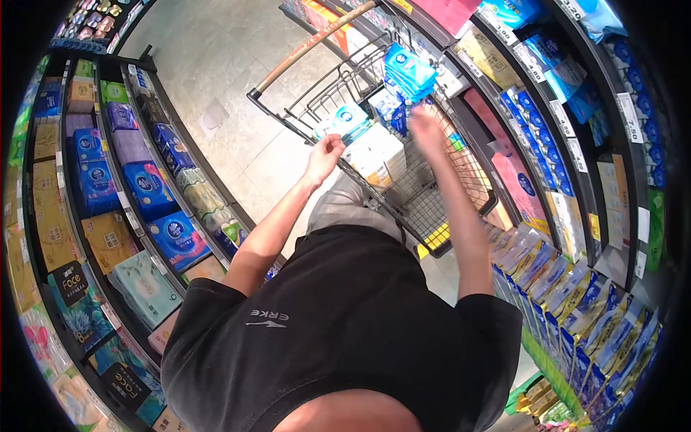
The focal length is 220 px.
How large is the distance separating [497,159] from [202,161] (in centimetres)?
184.4

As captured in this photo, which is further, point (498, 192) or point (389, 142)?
point (498, 192)

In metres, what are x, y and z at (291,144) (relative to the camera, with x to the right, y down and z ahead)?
(-0.345, -0.461, 1.358)

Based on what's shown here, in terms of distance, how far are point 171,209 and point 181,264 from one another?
0.35 m

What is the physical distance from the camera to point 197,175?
124.8 centimetres

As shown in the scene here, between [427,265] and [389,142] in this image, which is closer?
[389,142]

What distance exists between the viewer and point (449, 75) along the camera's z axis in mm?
591

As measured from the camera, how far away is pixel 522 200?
0.73 m

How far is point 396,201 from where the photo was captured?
119.1 centimetres

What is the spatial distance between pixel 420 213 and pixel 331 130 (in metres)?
0.54

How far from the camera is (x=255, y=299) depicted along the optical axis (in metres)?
0.24

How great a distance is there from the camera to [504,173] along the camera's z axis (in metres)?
0.75

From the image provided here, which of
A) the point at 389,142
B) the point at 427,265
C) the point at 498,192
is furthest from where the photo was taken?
the point at 427,265

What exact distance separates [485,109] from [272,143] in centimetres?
125.4

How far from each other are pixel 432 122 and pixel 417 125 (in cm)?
3.5

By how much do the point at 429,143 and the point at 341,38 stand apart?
935 mm

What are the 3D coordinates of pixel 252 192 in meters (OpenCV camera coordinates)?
(-0.644, -0.162, 1.454)

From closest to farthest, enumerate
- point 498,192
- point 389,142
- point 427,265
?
point 389,142 < point 498,192 < point 427,265

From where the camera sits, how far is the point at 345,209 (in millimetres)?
645

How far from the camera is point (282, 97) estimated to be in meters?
1.29

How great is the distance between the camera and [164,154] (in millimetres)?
1104

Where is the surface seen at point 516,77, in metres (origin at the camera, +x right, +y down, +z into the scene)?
(0.439, -0.352, 0.351)

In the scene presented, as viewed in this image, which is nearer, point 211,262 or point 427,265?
point 211,262
